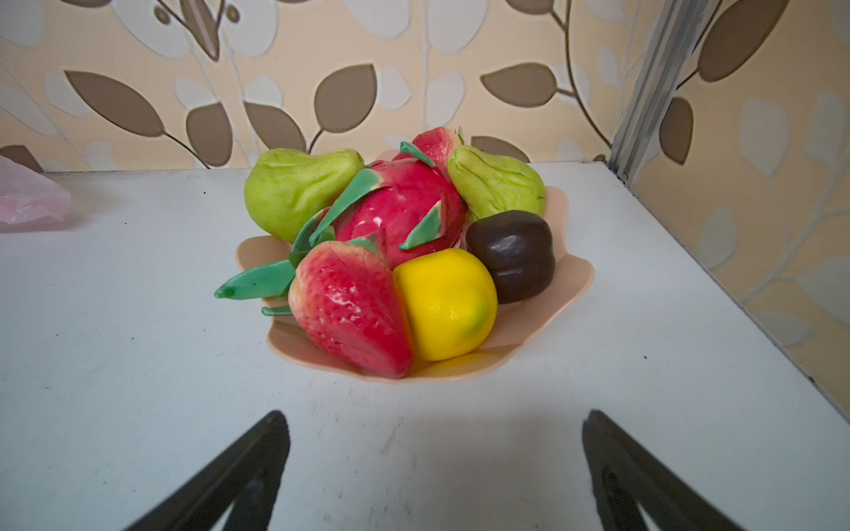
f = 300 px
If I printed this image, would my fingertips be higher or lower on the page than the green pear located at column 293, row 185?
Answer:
lower
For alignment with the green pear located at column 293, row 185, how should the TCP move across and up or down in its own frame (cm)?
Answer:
left: 9.4, up: 4.1
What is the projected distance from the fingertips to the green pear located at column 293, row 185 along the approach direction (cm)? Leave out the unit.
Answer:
14.1
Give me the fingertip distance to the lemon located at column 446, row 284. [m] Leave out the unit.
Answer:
0.077
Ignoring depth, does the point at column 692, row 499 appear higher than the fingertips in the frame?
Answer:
no
